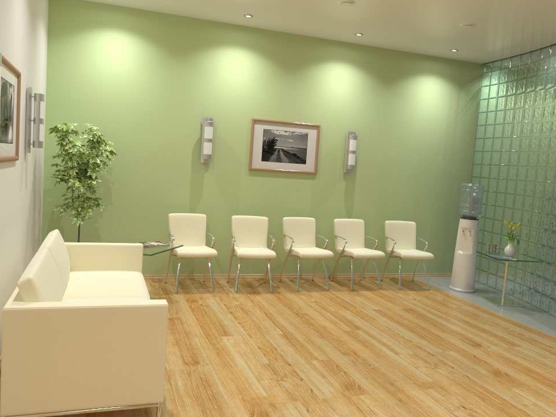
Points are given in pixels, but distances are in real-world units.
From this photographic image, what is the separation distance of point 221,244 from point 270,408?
366cm

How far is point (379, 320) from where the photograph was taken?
549 centimetres

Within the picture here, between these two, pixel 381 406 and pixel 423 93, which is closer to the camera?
pixel 381 406

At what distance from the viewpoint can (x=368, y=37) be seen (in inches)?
267

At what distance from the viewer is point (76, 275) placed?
442cm

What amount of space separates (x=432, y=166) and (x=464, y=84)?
1362mm

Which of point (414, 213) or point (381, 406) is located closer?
point (381, 406)

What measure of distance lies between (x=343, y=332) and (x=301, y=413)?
1.75m

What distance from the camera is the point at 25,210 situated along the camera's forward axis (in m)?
4.71

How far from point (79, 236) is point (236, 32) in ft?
10.6

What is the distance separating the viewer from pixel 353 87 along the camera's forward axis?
7228 millimetres

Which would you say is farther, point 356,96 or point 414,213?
point 414,213

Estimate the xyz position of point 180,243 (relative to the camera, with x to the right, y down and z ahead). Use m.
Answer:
(-1.23, 0.44, 6.42)

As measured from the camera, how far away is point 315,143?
23.4 feet

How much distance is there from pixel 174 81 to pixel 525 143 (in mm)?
4761

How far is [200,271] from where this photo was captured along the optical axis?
22.3ft

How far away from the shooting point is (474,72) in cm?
786

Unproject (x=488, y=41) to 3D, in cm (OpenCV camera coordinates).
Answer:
(270, -215, 653)

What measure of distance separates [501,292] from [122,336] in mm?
5931

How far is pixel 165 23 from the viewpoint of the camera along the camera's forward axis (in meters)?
6.31

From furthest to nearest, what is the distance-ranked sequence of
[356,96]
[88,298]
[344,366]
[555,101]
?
1. [356,96]
2. [555,101]
3. [344,366]
4. [88,298]

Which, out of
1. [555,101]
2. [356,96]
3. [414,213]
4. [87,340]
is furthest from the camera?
[414,213]

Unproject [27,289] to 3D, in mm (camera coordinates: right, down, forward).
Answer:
(-1393, 453, 2837)
